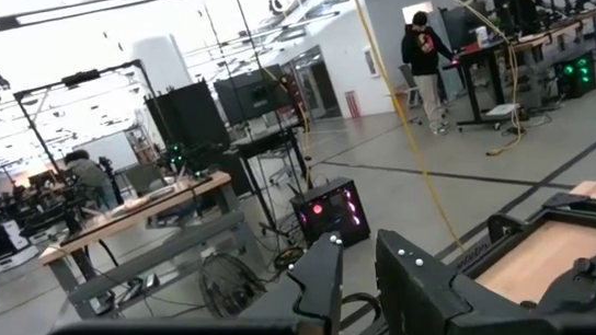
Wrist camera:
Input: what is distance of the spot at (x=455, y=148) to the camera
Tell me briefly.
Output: Looking through the camera, the spot at (x=455, y=148) is about 384.7 cm away.
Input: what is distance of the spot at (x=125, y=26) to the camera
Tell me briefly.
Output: Looking through the camera, the spot at (x=125, y=26) is about 382.4 cm away.
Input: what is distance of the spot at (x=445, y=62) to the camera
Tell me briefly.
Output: Looking through the camera, the spot at (x=445, y=62) is about 440.1 cm away.
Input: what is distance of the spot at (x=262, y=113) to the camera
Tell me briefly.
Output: Looking through the camera, the spot at (x=262, y=113) is about 248.6 cm away.
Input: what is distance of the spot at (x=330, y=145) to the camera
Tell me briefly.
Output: Looking through the camera, the spot at (x=330, y=145) is about 554.6 cm away.
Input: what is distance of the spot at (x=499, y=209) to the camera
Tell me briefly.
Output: Looking through the camera, the spot at (x=499, y=209) is about 230.5 cm away.
